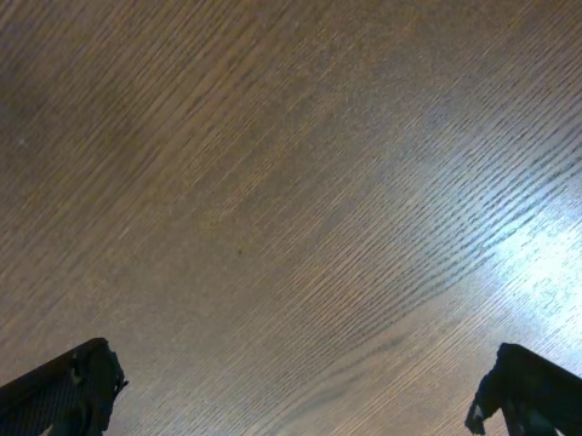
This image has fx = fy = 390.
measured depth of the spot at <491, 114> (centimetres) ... 21.2
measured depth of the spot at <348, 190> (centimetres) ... 21.9
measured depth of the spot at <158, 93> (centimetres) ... 20.3
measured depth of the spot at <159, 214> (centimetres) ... 21.9
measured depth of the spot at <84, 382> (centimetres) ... 8.2
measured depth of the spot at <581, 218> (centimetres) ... 22.9
